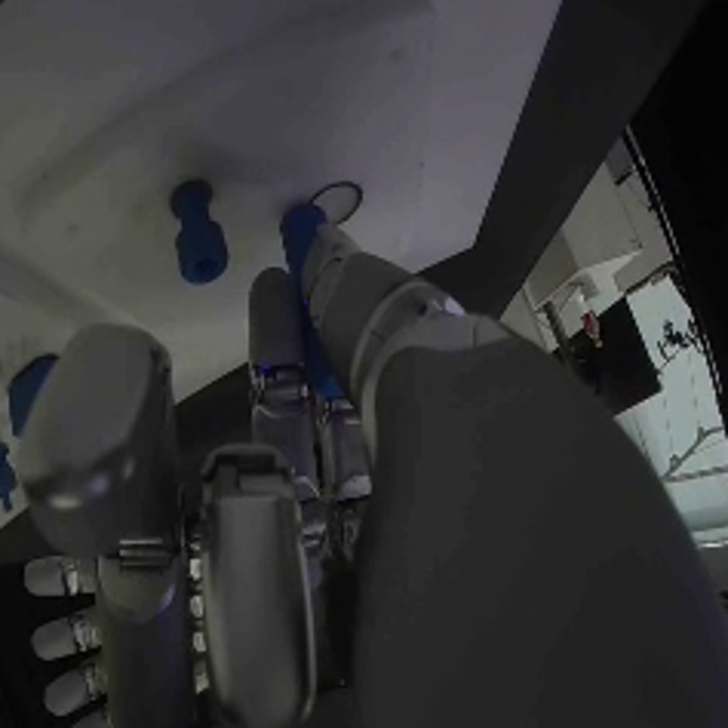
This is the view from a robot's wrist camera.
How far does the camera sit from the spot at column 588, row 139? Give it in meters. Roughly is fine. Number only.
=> 0.19
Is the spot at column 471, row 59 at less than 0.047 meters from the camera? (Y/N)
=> N.
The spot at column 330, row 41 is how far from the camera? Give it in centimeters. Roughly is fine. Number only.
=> 9
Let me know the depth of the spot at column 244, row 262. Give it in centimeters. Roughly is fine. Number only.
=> 15
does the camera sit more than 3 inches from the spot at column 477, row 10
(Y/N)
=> Y.
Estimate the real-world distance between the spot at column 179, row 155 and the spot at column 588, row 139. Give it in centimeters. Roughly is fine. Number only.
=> 19
